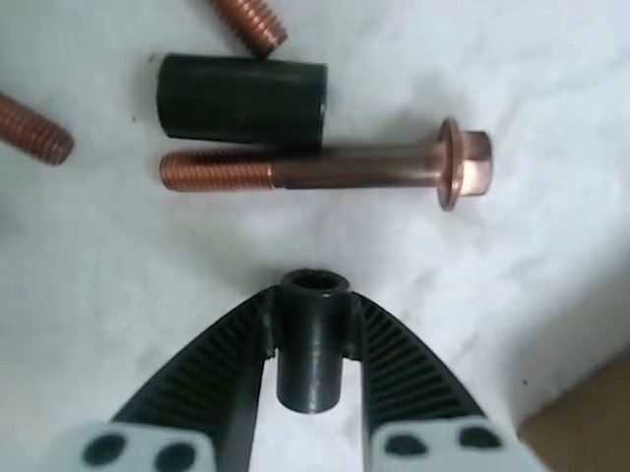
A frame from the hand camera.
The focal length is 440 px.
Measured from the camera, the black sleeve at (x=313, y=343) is 11.5 centimeters away.
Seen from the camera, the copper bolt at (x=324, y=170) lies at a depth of 10.2 centimeters.
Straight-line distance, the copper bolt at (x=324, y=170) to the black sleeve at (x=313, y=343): 4.5 centimeters.
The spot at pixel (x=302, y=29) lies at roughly 10.0 centimeters from the camera.
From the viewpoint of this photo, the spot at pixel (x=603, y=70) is 10.1 centimeters away.
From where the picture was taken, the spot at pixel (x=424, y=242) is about 11.9 centimeters away.
